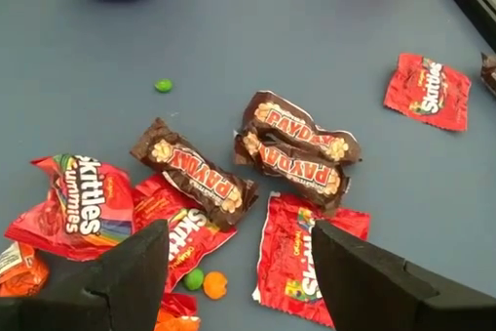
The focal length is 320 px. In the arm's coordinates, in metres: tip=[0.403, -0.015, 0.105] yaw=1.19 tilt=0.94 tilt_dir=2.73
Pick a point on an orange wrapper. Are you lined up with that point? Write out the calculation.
Orange wrapper: pixel (15, 274)
Where the gripper would land if lowered straight down: (224, 299)
Gap right in the image ≈ -0.119 m
Gap up in the image ≈ 0.006 m
Image right, in the arm's axes = (cos(yaw), sin(yaw)) = (cos(1.19), sin(1.19)) = (0.372, 0.928)
Image up, in the arm's axes = (-sin(yaw), cos(yaw)) = (-0.928, 0.372)
Move = gap right × image right + gap up × image up = -0.119 × (0.372, 0.928) + 0.006 × (-0.928, 0.372) = (-0.050, -0.108) m
Goal = tip + move = (0.403, -0.015) + (-0.050, -0.108) = (0.353, -0.123) m
Distance to move = √((-0.050)² + (-0.108)²) = 0.119 m
Lined up (within 0.02 m)? 0.119 ≥ 0.02, so no
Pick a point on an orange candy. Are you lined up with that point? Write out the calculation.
Orange candy: pixel (214, 283)
Where the gripper would land if lowered straight down: (224, 299)
Gap right in the image ≈ -0.006 m
Gap up in the image ≈ 0.009 m
Image right, in the arm's axes = (cos(yaw), sin(yaw)) = (cos(1.19), sin(1.19)) = (0.372, 0.928)
Image up, in the arm's axes = (-sin(yaw), cos(yaw)) = (-0.928, 0.372)
Move = gap right × image right + gap up × image up = -0.006 × (0.372, 0.928) + 0.009 × (-0.928, 0.372) = (-0.011, -0.002) m
Goal = tip + move = (0.403, -0.015) + (-0.011, -0.002) = (0.392, -0.017) m
Distance to move = √((-0.011)² + (-0.002)²) = 0.011 m
Lined up (within 0.02 m)? 0.011 < 0.02, so yes
